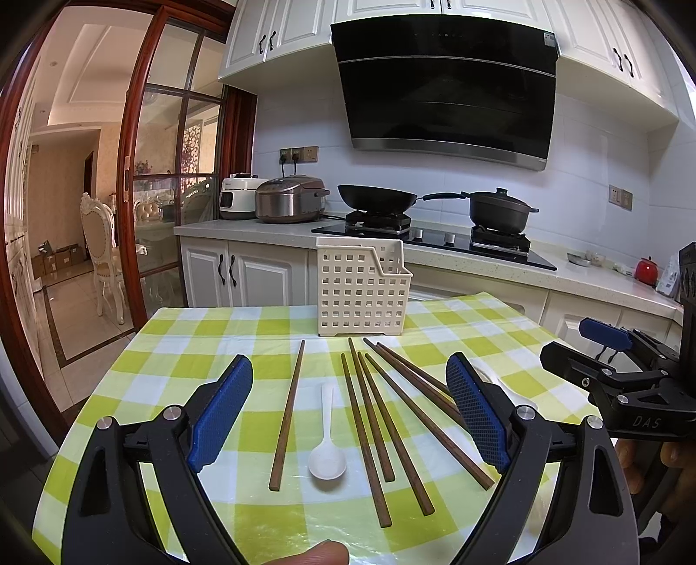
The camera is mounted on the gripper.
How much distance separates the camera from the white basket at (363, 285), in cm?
39.8 cm
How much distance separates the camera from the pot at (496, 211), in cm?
75.6 cm
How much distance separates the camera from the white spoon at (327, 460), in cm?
19.6 cm
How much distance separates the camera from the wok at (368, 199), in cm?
89.9 cm
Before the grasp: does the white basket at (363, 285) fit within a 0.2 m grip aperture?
Yes
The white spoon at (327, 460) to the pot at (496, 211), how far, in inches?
33.4 in
